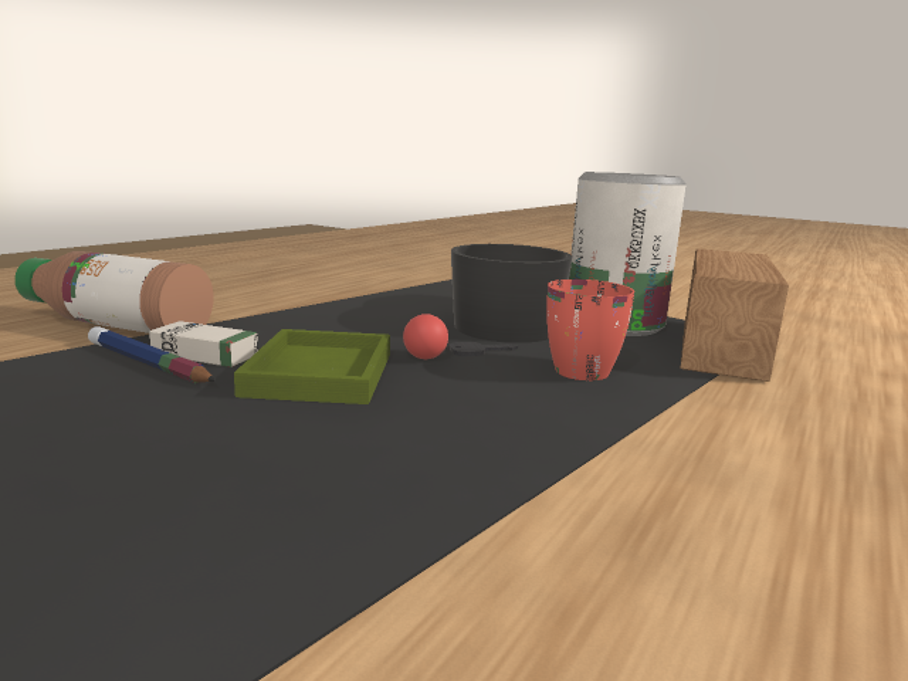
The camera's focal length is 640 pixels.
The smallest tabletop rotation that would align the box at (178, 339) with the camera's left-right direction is 18 deg.
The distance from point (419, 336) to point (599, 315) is 102 mm.
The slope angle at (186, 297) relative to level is 90 deg.
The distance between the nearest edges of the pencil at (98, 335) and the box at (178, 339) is 4 mm.
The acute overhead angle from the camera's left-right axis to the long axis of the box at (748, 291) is 70 deg.
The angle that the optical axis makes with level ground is 17 deg.
